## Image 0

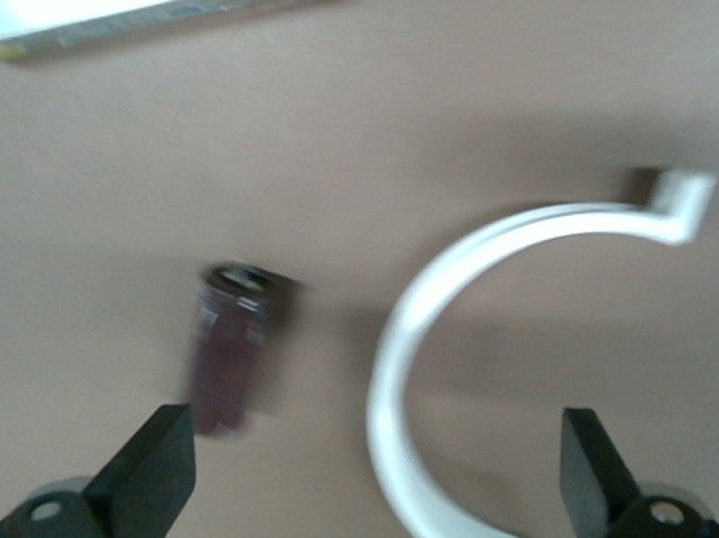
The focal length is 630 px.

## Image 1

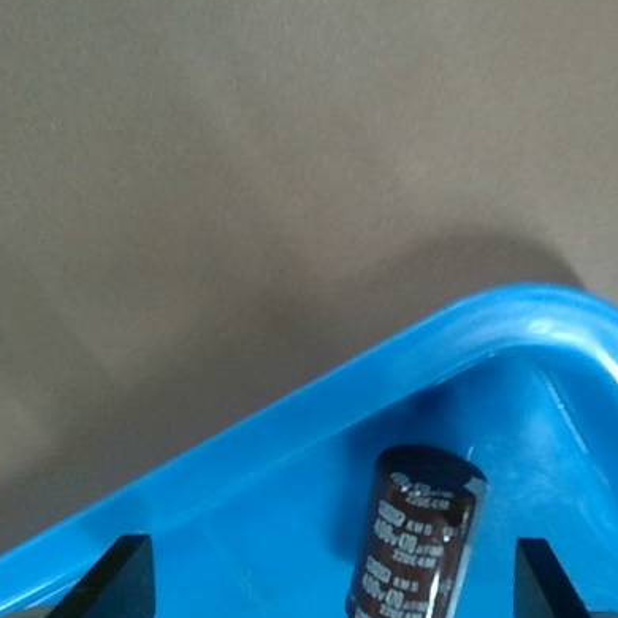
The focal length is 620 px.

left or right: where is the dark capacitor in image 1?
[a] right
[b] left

[a] right

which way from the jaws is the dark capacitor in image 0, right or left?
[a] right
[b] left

[b] left

